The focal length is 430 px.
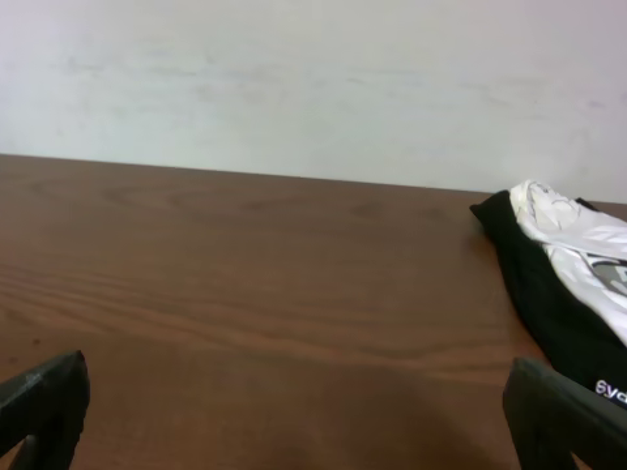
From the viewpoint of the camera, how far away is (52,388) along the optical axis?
80mm

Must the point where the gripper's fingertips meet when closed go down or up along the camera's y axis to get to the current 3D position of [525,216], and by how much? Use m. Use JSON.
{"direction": "up", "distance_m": 0.057}

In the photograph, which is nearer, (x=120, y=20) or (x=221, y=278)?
(x=221, y=278)

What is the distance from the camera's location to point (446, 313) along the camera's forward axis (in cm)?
38.0

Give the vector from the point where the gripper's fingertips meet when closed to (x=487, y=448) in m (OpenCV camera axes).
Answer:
(0.114, 0.100, 0.175)

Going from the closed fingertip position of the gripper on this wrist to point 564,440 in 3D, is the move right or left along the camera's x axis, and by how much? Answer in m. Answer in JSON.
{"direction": "right", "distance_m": 0.050}

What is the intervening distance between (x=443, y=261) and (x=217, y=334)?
0.248 m

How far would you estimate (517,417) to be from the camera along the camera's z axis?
0.092 meters

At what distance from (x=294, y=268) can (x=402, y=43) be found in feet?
1.037

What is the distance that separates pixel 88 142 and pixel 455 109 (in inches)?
21.36

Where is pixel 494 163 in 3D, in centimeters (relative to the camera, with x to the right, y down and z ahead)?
(24.8, -9.8, 59.1)

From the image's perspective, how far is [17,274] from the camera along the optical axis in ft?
1.300

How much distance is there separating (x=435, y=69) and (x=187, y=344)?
44.0cm

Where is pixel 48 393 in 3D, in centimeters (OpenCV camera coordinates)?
(-5.1, 3.1, 7.9)

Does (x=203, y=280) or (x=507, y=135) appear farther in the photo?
(x=507, y=135)

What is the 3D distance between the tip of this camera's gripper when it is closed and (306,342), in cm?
25.1

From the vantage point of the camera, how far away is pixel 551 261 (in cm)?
42.5

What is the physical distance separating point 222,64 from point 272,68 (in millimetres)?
68

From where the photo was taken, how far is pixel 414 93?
1.821 feet

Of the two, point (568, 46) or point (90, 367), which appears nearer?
point (90, 367)

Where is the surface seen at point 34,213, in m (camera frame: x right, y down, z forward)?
(-0.341, -0.026, 0.501)

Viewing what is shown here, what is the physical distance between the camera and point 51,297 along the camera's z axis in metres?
0.371

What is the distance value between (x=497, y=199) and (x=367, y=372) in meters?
0.328

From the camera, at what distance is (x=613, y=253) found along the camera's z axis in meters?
0.425

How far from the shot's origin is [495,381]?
0.317 m

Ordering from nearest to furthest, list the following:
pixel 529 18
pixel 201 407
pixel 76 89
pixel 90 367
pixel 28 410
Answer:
pixel 28 410, pixel 201 407, pixel 90 367, pixel 529 18, pixel 76 89

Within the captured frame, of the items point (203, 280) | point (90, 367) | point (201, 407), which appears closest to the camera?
point (201, 407)
